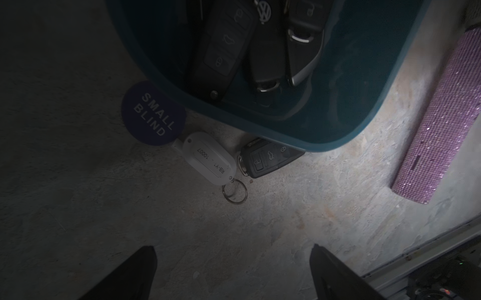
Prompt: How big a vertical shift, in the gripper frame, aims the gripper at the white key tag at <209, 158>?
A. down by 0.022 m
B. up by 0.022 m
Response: B. up by 0.022 m

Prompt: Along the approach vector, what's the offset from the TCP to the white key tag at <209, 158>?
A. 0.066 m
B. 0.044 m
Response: A. 0.066 m

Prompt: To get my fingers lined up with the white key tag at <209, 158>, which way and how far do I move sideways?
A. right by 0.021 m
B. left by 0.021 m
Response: B. left by 0.021 m

